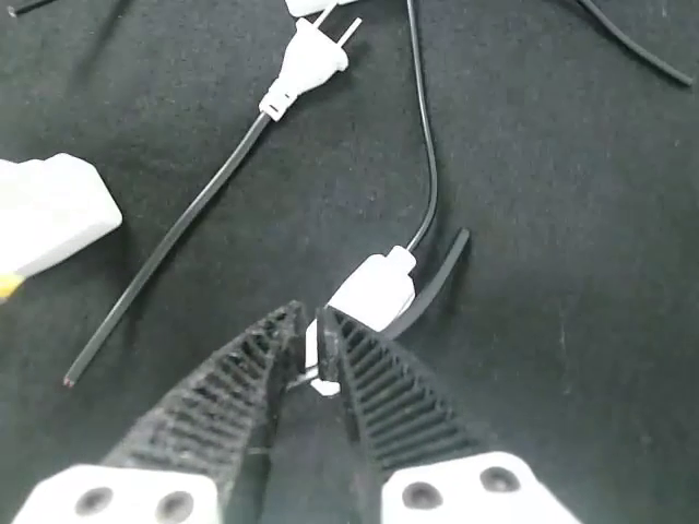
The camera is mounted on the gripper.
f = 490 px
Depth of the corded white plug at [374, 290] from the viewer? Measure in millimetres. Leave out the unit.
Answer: 172
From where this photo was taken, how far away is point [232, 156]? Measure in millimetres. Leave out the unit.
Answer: 202
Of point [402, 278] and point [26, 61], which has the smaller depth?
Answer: point [402, 278]
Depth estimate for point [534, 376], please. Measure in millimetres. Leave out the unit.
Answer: 190
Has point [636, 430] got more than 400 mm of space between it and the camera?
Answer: no
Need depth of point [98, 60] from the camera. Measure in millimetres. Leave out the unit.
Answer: 211
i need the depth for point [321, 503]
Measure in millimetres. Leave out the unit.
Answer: 186
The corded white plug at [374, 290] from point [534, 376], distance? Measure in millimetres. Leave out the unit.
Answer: 73
